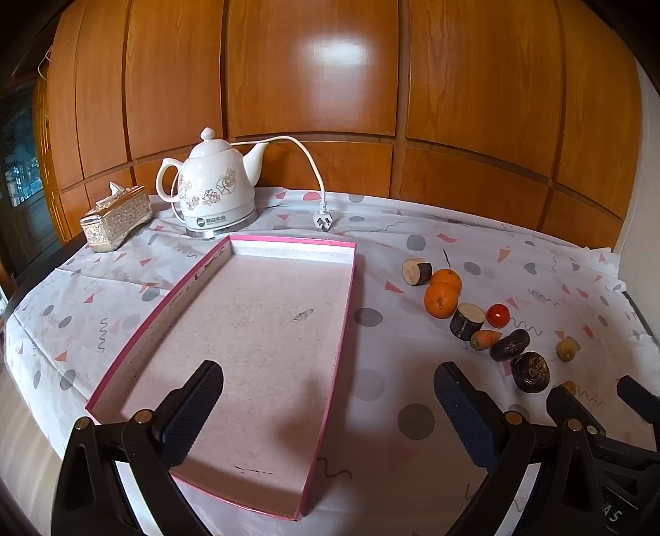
I need to know: is the gold tissue box near <116, 218> over 800 millimetres from the camera? Answer: Nope.
What is the distance between the camera and the shallow pink tray near <345, 284>? Roughly is fine. Spell it out. Answer: Two hundred ninety-five millimetres.
Between pixel <156, 466> and the white floral kettle near <215, 193>, what's closest to the camera? Answer: Pixel <156, 466>.
Looking at this photo, what's the depth of pixel <442, 123>? Roughly is fine. Spell it out. Answer: Three hundred eighty-two millimetres.
Does pixel <453, 410> lie farther from the camera than pixel <509, 166>? Answer: Nope.
Please tell me the depth of pixel <502, 312> as seen from the camera. Roughly is fine. Spell it out. Answer: Two hundred forty-four millimetres.
How far is the shallow pink tray near <345, 284> located from the gold tissue box near <116, 218>? Roughly is fine. Spell it out. Answer: Five hundred sixteen millimetres.
How far does pixel <496, 355> lie from the point of view of this shot? Roughly is fine. Spell it out. Answer: Two hundred one millimetres.
